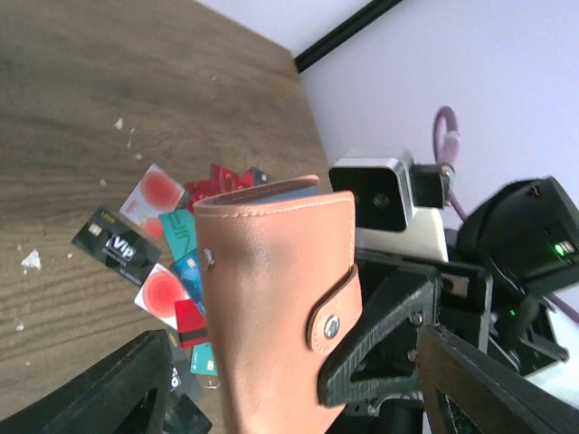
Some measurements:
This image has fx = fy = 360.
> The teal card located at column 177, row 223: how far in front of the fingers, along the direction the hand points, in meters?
0.33 meters
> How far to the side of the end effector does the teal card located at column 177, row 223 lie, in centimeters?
Left 15 centimeters
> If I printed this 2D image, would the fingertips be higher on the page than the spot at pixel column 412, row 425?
Yes
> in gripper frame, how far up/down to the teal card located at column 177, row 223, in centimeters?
Down 12 centimeters
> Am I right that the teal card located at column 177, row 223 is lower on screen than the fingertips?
No
